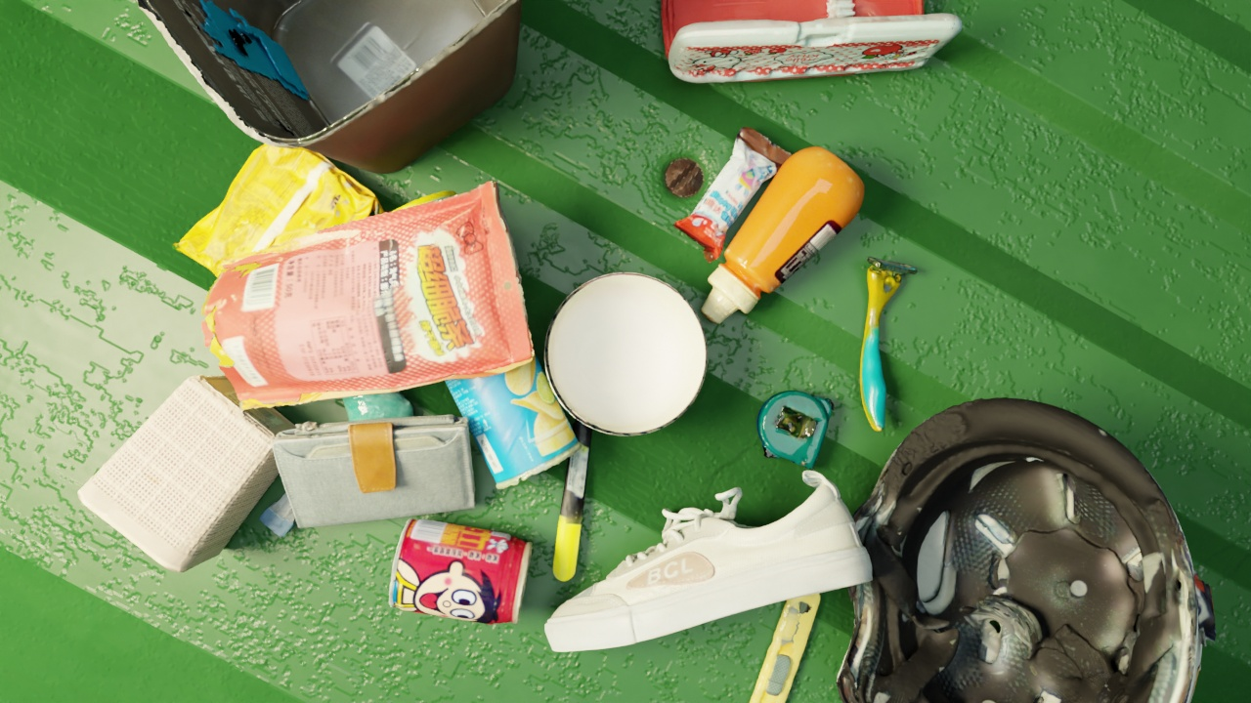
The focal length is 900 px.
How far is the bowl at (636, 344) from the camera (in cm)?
65.9
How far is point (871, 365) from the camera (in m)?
0.68
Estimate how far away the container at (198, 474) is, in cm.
64.2
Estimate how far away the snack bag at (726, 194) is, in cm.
68.5
